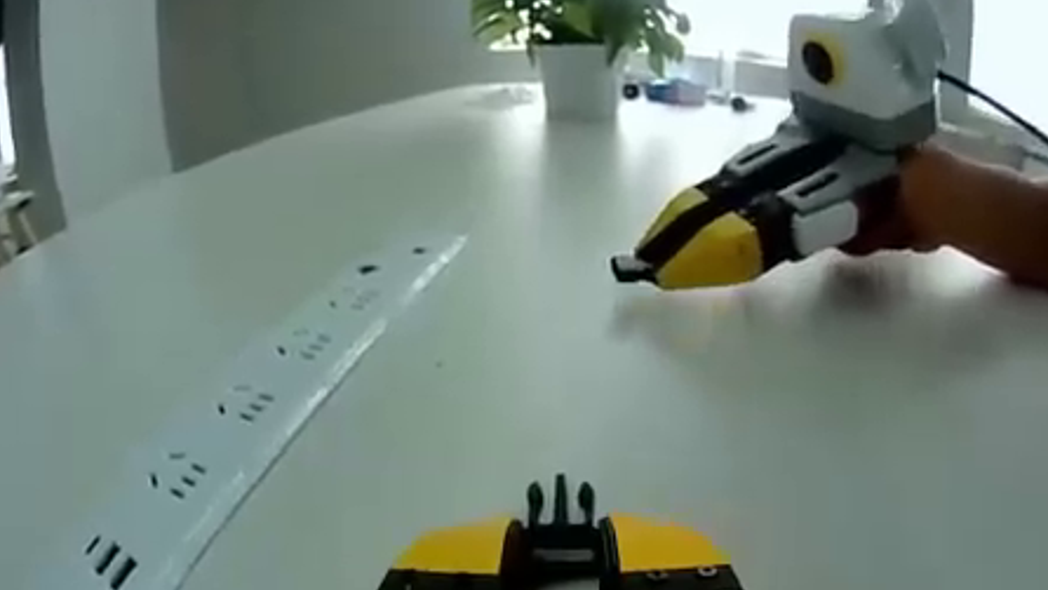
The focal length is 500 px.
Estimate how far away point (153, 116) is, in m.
1.551
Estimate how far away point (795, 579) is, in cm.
10.4
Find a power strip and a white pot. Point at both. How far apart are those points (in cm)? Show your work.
Power strip: at (203, 461), depth ≈ 13.8 cm
White pot: at (583, 88), depth ≈ 75.4 cm
Gap in the image plane ≈ 42.5 cm
Depth gap = 75.4 - 13.8 = 61.6 cm
Total distance = √(gap in the image plane² + depth gap²) = √(42.5² + 61.6²) = 74.8 cm
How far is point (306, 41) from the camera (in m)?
2.016
